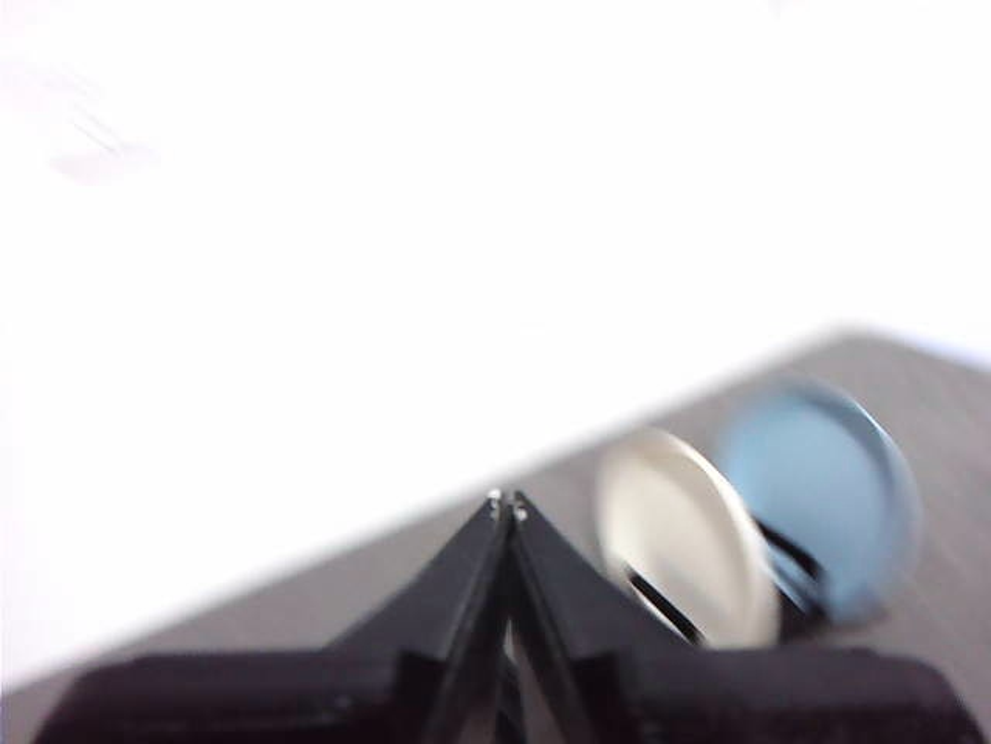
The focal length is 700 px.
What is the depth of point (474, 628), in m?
0.091
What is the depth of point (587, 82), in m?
0.876
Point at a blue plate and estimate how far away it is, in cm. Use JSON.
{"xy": [813, 465], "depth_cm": 68.8}
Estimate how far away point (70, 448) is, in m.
0.707
